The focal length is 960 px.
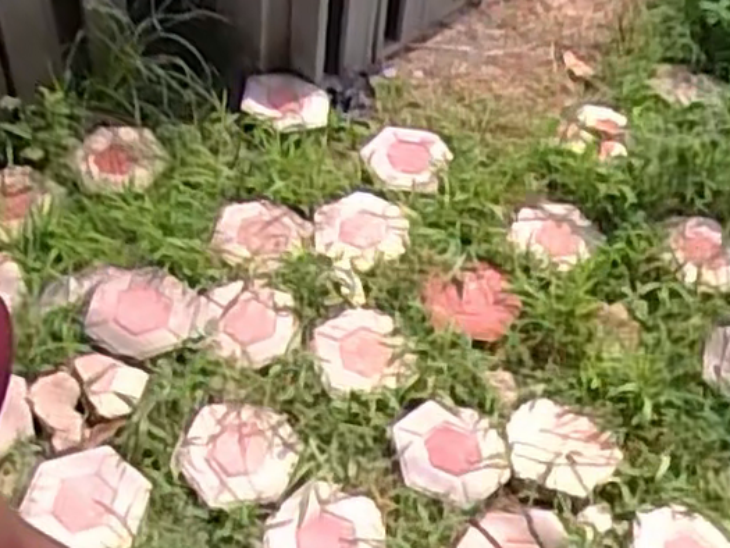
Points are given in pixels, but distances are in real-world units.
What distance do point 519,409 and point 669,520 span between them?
316 mm

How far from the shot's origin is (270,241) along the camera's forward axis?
1.92 meters

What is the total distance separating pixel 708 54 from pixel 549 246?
0.76 m

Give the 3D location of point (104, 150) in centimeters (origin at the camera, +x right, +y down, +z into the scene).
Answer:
(-55.2, -26.1, 203.5)

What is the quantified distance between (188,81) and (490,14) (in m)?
0.90

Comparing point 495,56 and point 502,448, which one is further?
point 495,56

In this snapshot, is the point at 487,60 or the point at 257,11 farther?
the point at 487,60

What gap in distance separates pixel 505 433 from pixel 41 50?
1164mm

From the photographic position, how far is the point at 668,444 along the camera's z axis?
1718 millimetres

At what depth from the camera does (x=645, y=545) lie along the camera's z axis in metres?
1.62

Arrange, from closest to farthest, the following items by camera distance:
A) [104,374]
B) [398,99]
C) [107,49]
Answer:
[104,374] < [107,49] < [398,99]

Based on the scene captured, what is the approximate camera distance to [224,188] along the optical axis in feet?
6.52

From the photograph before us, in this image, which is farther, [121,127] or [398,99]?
[398,99]

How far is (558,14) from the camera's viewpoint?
2603mm

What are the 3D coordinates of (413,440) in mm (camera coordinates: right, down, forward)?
(86, 293, 1690)

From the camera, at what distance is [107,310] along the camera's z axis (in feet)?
5.95

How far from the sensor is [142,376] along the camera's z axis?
67.54 inches

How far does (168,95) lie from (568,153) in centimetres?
87.2

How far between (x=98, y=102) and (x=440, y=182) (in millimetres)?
728

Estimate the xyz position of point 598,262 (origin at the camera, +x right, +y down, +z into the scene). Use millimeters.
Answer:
(473, -24, 1944)

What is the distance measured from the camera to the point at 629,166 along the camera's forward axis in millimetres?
2040

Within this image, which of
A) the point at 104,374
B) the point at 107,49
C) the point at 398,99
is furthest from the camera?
the point at 398,99

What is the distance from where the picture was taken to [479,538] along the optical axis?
5.244ft
